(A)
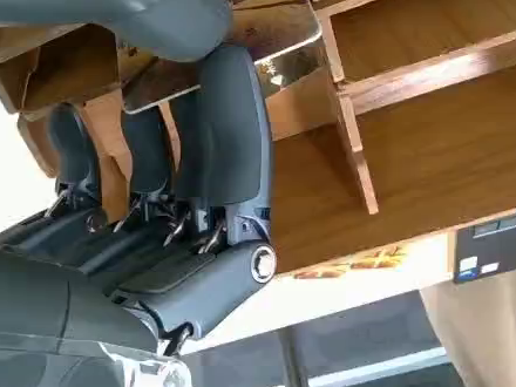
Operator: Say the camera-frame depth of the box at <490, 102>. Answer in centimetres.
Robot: 21.3 centimeters
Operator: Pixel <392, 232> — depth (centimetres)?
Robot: 19.4 centimeters
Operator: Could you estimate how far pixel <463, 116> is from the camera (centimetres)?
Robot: 21.4 centimeters
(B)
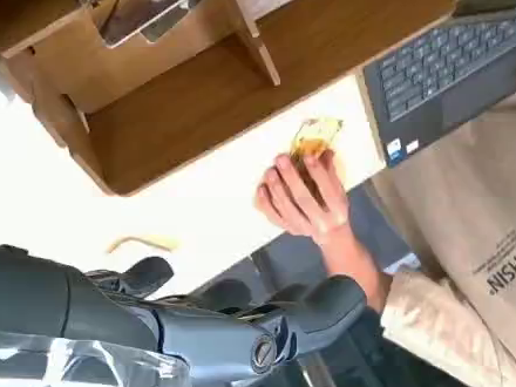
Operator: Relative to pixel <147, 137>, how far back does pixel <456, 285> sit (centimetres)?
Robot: 52.9 centimeters
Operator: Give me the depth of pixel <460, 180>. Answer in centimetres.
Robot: 82.3 centimeters
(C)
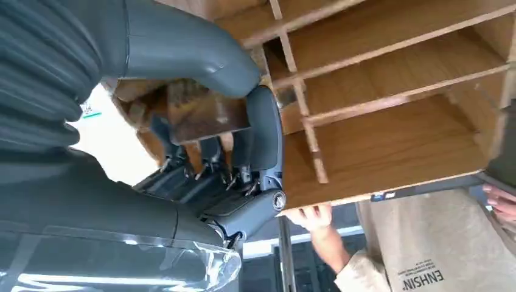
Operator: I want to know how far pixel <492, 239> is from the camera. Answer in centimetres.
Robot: 62.3 centimeters
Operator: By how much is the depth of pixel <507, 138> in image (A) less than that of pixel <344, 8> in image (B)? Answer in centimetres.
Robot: 7.0 centimeters
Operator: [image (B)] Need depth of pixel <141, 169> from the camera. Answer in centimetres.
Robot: 26.4 centimeters
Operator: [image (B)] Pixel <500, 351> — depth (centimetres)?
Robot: 75.6 centimeters
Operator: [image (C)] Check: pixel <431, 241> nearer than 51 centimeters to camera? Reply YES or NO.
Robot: NO
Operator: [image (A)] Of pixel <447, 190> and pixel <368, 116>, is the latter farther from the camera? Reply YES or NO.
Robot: YES
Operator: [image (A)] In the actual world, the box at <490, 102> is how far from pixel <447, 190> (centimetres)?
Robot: 4.7 centimeters
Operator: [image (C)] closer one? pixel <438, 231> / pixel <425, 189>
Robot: pixel <425, 189>
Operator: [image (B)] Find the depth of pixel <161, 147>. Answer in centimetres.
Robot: 26.8 centimeters
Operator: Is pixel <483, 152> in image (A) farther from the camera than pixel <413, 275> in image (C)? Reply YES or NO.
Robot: NO
